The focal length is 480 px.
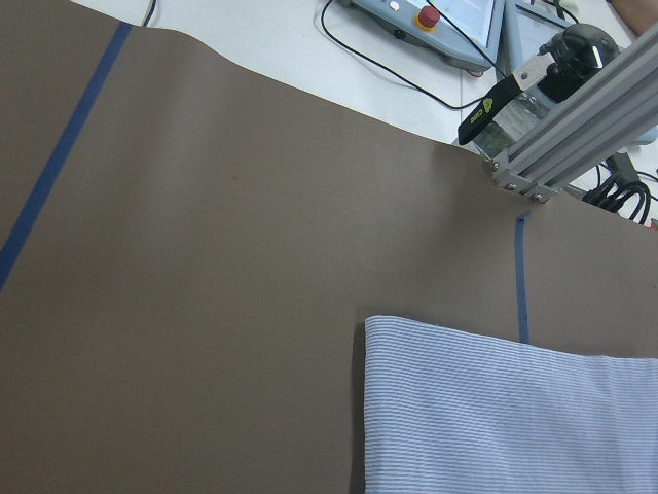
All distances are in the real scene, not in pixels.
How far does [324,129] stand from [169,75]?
137 mm

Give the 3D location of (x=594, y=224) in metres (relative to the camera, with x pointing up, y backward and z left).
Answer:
(0.027, -0.518, -0.288)

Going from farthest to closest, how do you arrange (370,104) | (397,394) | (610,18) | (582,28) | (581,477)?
(610,18), (370,104), (582,28), (581,477), (397,394)

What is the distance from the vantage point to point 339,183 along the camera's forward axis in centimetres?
41.4

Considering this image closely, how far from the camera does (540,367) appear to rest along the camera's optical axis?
1.328ft

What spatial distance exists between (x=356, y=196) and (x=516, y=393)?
0.690 ft

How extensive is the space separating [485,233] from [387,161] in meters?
0.116

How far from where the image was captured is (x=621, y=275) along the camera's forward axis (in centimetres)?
50.1

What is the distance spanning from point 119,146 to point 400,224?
0.766ft

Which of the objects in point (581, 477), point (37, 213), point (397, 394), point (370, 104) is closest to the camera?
point (37, 213)

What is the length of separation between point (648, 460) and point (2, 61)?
2.001ft

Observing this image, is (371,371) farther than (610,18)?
No

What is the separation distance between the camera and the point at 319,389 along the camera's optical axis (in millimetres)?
333

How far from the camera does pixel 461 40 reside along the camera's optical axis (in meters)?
0.701

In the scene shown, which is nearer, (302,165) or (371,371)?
(371,371)

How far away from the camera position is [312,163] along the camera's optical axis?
1.351ft

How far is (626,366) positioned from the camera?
441 millimetres

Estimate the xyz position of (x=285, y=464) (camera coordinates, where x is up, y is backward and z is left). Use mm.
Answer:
(-137, -304, 28)

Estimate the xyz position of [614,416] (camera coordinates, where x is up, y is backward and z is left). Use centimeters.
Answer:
(-14.7, -41.9, -25.1)

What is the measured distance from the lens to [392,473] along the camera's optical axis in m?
0.326

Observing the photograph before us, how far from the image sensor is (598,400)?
419mm

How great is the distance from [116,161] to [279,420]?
0.709ft

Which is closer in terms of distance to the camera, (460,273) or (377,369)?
(377,369)
